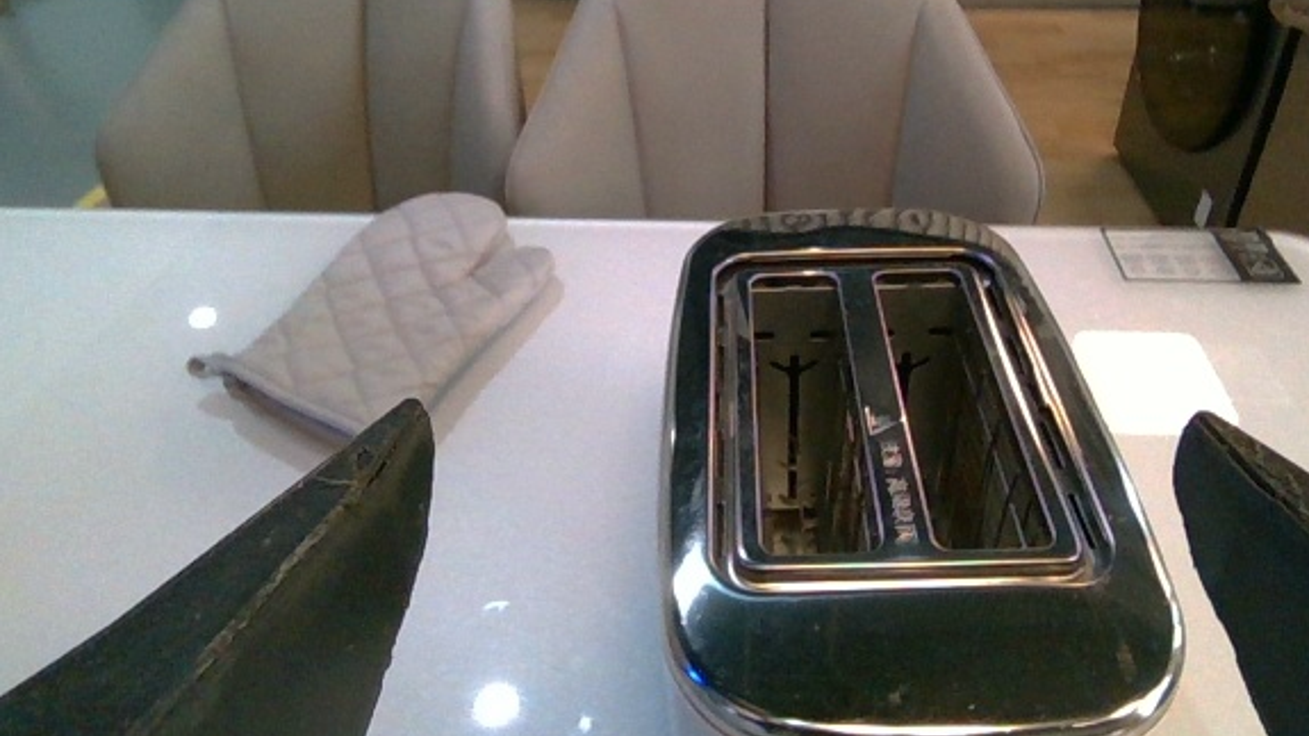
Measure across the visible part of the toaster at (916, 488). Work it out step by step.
Actual span ≈ 14.8 cm
Endpoints: (663, 488), (1132, 488)
Span in pixels = 1132 − 663 = 469 px
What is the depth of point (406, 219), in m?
0.72
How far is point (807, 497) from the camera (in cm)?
45.1
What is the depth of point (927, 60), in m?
0.87
